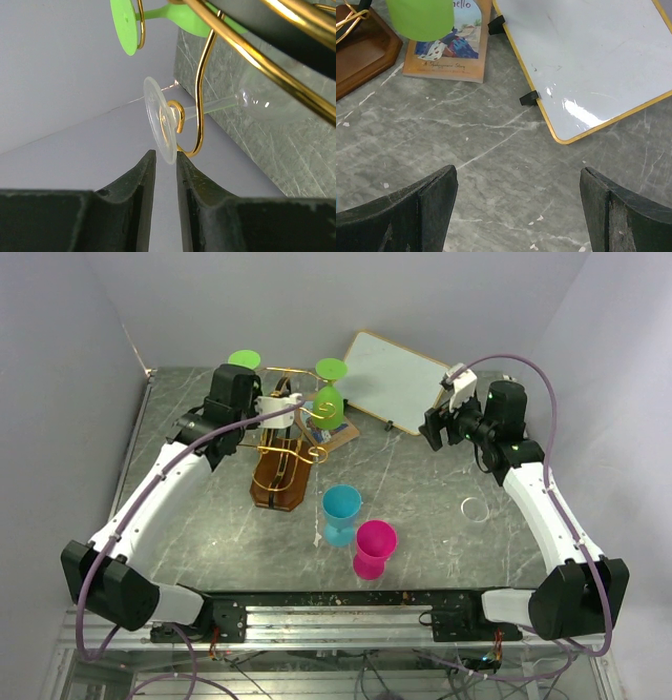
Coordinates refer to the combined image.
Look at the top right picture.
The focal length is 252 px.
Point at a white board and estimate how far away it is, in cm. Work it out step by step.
Location: (600, 60)
Edge pixels: (523, 70), (662, 9)
Apparent size = sqrt((662 - 523)^2 + (70 - 9)^2) = 152 px
Real size ≈ 21.3 cm
Depth = focal length * real size / apparent size = 252 * 21.3 / 152 = 35.3 cm
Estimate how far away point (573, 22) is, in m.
0.382
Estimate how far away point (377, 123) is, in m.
0.377
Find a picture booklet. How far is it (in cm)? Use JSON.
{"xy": [449, 44], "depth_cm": 42.4}
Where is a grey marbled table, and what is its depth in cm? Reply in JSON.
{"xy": [510, 200], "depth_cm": 37.6}
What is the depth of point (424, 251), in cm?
9.9
